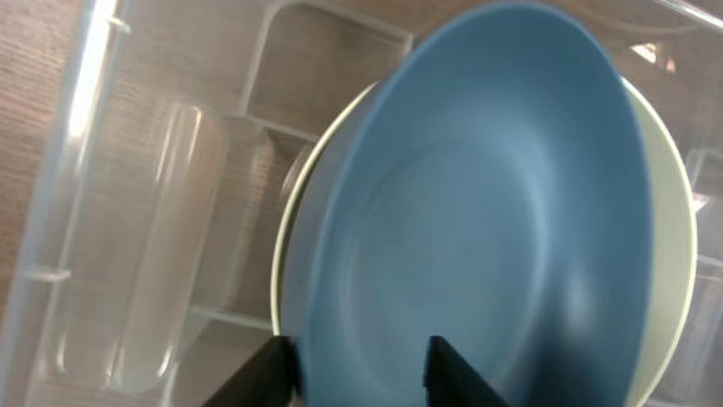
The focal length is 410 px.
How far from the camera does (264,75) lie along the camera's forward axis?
0.21 meters

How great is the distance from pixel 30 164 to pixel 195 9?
0.11 meters

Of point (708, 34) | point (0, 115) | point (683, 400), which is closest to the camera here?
point (0, 115)

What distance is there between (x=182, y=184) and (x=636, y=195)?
0.713 feet

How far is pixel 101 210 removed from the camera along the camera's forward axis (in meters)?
0.20

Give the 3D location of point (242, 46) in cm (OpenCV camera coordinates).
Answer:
(-6.0, -8.0, 20.8)

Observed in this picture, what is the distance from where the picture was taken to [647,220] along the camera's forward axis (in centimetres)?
18.2

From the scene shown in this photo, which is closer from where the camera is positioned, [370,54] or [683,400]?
[370,54]

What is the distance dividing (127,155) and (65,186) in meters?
0.03

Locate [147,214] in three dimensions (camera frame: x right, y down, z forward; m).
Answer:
(-0.109, 0.005, 0.207)

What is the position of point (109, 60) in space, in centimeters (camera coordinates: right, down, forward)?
(-12.3, -7.0, 19.7)

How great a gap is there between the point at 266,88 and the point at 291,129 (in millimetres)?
24

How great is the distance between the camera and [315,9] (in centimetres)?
21.2

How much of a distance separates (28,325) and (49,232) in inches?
1.91

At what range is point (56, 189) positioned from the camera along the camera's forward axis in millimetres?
198

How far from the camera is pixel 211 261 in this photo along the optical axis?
215mm

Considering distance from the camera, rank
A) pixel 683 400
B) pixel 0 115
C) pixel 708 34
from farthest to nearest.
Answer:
pixel 683 400
pixel 708 34
pixel 0 115

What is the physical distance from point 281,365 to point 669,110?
291mm

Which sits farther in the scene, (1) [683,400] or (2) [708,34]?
(1) [683,400]

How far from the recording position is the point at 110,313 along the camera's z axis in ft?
0.68

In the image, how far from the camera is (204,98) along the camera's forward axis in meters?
0.21

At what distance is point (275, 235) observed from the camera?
0.22 m
